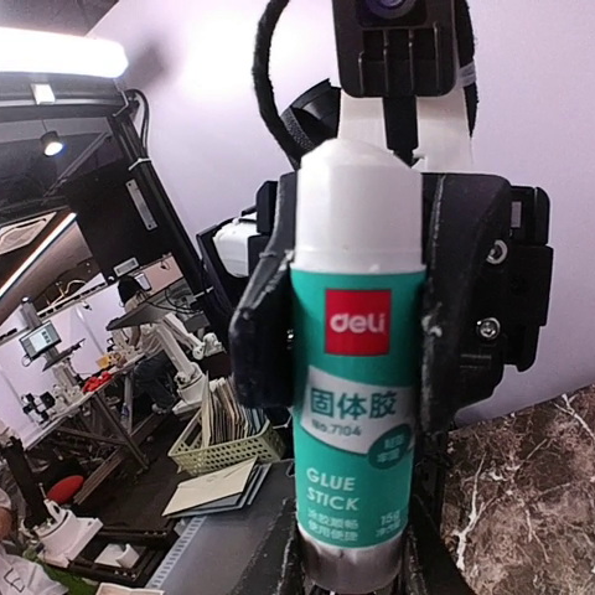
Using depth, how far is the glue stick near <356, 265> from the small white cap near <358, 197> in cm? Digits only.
1.0

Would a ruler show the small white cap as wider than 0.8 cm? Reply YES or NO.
YES.

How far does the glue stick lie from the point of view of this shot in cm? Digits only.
6.1

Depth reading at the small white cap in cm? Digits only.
6.1

